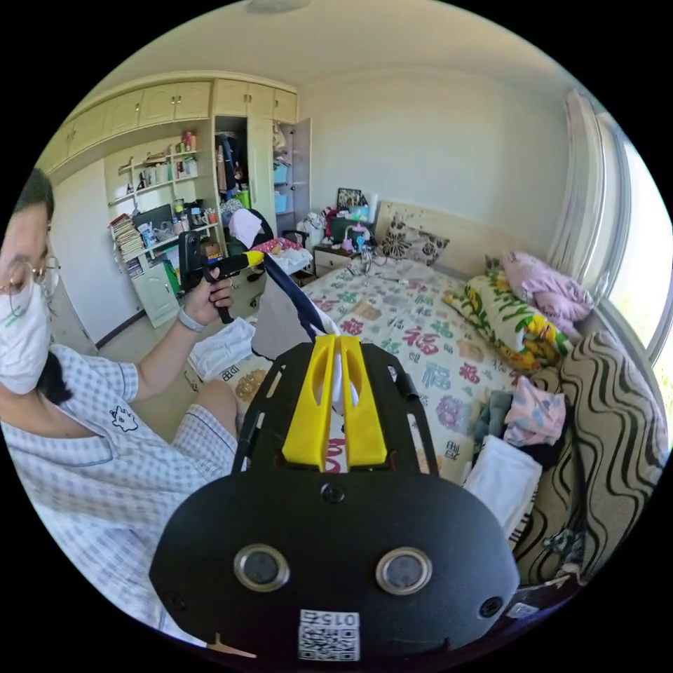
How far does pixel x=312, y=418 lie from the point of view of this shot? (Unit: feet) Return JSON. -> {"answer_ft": 0.2}
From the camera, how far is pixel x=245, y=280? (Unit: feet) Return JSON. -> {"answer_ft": 7.8}
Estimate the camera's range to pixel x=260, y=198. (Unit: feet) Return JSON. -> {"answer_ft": 6.2}
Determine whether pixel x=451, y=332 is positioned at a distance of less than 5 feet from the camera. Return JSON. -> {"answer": true}
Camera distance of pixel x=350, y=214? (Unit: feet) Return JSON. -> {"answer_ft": 6.0}
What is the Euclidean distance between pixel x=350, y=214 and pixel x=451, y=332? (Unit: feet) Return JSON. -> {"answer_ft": 5.3}
